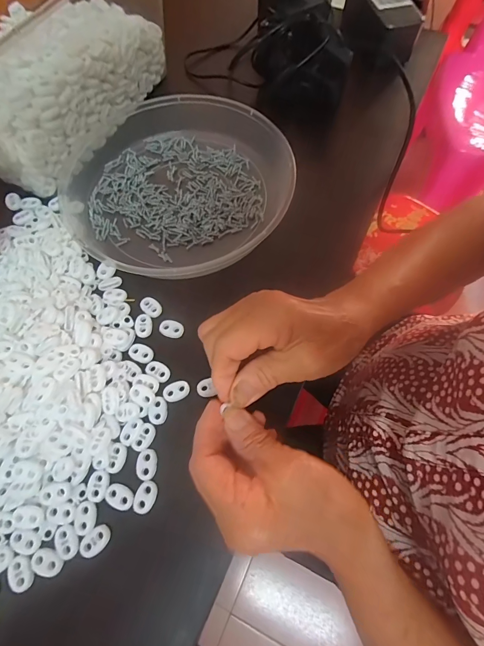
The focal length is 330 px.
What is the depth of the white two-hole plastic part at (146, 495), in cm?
25.5
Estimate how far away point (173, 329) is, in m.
0.31
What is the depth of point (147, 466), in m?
0.26
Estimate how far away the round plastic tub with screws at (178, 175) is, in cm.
35.7
